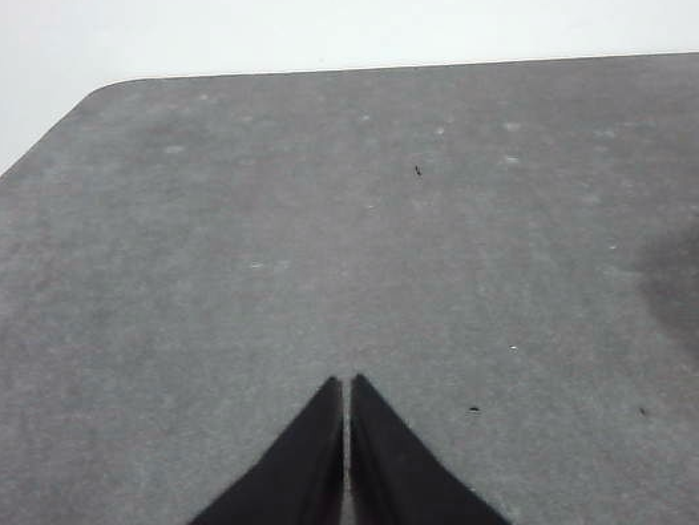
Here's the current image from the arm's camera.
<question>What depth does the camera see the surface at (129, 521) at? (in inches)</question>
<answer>It's 9.2 inches away.</answer>
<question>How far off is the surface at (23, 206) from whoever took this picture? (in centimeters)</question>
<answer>Looks like 45.5 centimeters.</answer>
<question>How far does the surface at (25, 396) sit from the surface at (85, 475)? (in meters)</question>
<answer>My estimate is 0.065 meters.</answer>
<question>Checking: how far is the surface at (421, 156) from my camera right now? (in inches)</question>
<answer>The surface at (421, 156) sits about 19.6 inches away.</answer>
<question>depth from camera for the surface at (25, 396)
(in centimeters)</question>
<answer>Its depth is about 29.2 centimeters.</answer>
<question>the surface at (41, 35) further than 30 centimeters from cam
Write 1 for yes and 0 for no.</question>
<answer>1</answer>
